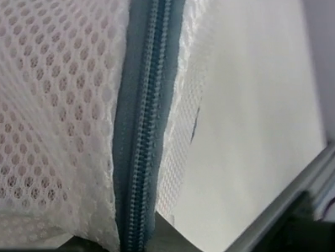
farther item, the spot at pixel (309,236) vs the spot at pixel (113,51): The spot at pixel (309,236)
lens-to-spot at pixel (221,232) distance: 375 mm
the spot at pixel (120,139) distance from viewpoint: 77 mm
